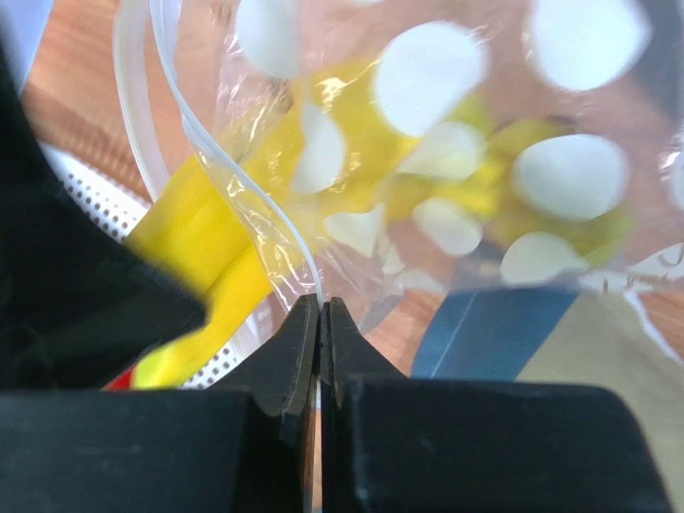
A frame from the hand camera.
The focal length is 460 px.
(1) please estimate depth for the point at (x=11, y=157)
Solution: It's roughly 0.098 metres from the lens.
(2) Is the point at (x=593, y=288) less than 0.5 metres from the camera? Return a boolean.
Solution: True
